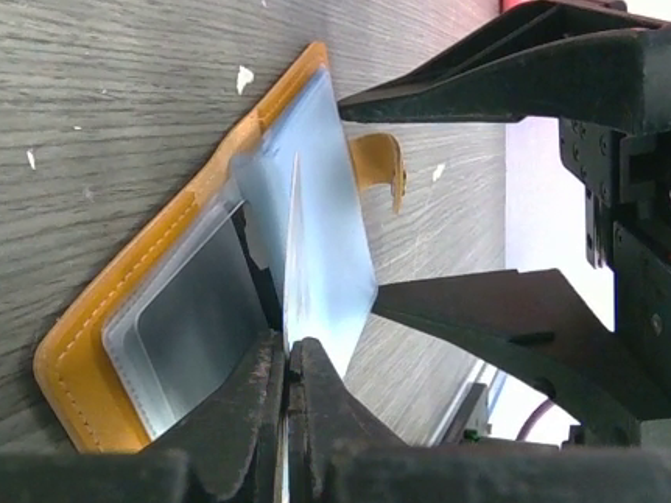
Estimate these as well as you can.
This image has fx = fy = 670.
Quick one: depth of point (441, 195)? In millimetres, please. About 412 mm from the camera.
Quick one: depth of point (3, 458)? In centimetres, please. It's roughly 3.3 cm from the lens.
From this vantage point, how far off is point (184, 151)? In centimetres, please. Approximately 16.1 cm.
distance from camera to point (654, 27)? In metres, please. It's roughly 0.156 m from the lens.
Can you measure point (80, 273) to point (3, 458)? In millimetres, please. That's roughly 101 mm.
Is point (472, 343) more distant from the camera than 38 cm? No.
